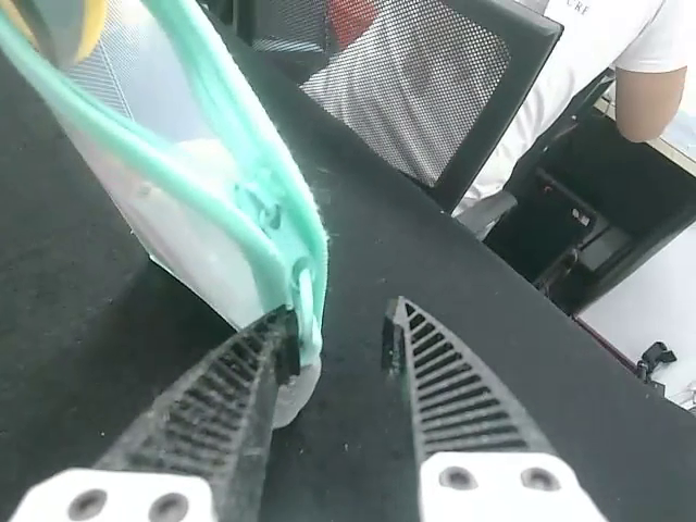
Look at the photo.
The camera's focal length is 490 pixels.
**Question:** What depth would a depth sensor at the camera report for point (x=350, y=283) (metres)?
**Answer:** Around 0.362 m.

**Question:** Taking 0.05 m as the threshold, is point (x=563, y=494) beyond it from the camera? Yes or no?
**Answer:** Yes.

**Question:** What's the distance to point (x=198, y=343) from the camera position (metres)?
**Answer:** Around 0.278 m.

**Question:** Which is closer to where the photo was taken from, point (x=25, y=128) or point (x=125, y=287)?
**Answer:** Point (x=125, y=287).

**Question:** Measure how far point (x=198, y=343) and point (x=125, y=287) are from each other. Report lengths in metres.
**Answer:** Around 0.054 m.

